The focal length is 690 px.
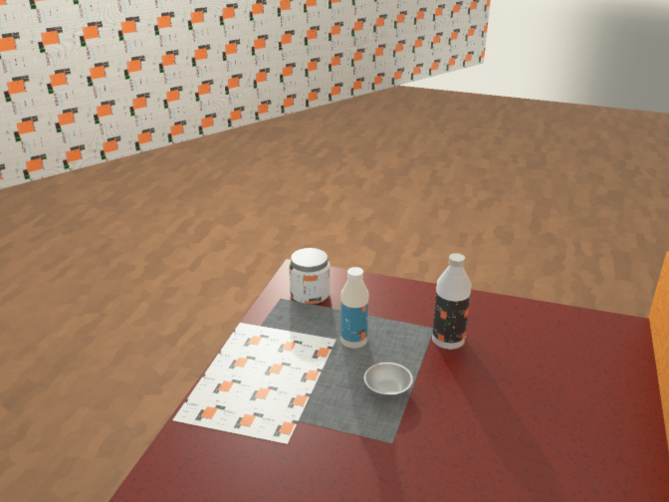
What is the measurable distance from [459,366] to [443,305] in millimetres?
122

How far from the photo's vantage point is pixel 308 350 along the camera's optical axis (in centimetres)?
138.3

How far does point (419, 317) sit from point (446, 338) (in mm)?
118

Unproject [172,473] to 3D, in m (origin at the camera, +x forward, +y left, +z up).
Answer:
(1.114, 0.257, -0.354)

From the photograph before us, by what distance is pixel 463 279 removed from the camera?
4.330ft

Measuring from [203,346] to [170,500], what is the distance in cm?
161.8

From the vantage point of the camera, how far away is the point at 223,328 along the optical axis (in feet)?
9.075

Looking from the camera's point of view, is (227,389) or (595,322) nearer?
(227,389)

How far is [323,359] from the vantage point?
1.358 m

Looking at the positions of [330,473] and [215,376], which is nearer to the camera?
[330,473]

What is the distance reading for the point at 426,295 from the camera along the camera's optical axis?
5.095 feet

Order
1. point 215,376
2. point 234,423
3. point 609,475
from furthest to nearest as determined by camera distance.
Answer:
point 215,376
point 234,423
point 609,475

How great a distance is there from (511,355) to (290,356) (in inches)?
17.31

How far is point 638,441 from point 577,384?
15.8 cm

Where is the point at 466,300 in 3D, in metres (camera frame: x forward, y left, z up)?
(1.336, -0.257, -0.096)

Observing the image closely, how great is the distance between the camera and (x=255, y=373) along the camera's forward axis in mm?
1323

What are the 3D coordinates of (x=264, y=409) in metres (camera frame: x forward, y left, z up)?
(1.237, 0.124, -0.282)

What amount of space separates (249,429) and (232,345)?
0.793ft

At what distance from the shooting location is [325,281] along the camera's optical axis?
1.504 meters

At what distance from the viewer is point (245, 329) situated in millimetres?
1443

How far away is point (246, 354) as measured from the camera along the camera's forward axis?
4.504 ft

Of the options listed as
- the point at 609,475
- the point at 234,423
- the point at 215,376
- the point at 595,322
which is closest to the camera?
the point at 609,475
